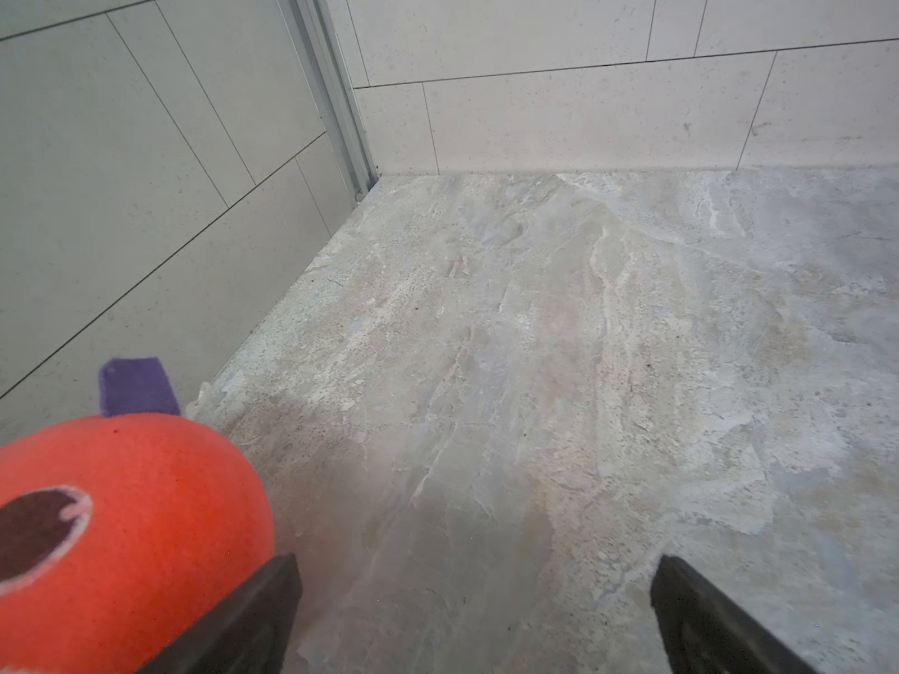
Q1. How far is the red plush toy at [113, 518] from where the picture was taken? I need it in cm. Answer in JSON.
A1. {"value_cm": 9.5}

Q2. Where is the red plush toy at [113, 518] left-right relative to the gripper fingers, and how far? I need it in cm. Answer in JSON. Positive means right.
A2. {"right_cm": -9.2}

